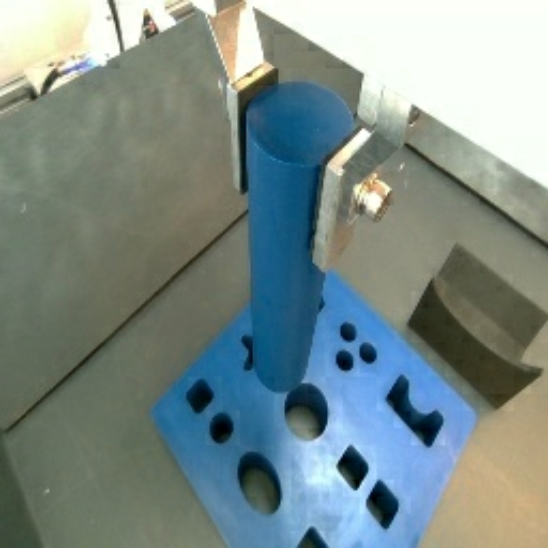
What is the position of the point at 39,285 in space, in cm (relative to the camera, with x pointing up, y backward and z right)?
(-0.8, -36.4, -25.0)

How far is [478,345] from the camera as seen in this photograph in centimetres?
35.7

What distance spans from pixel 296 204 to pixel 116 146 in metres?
0.351

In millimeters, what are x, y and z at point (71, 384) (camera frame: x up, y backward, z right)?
(-93, -380, -224)

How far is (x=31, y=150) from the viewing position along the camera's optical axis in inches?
13.96

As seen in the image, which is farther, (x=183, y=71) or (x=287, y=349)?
(x=183, y=71)

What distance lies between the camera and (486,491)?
34.0 cm

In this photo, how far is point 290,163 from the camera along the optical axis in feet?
0.361

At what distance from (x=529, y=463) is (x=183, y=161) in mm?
479

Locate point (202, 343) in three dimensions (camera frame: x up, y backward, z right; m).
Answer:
(-0.061, -0.406, -0.079)

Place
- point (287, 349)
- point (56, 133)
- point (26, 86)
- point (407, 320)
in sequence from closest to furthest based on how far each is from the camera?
point (287, 349) < point (56, 133) < point (407, 320) < point (26, 86)

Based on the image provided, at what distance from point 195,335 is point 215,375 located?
3.27 inches

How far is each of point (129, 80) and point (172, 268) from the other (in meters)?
0.179

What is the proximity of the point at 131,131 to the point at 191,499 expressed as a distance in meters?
0.321

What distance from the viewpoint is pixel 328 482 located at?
0.295 meters

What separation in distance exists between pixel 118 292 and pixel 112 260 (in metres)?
0.030

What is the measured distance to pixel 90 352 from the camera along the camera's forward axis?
1.284ft

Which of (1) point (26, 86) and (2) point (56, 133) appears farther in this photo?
(1) point (26, 86)

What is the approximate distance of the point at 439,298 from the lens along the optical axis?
14.66 inches

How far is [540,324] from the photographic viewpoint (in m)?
0.399

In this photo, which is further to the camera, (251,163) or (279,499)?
(279,499)

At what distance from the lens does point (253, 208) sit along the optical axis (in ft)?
0.439

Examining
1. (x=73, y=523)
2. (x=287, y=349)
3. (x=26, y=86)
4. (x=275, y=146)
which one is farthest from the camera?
(x=26, y=86)
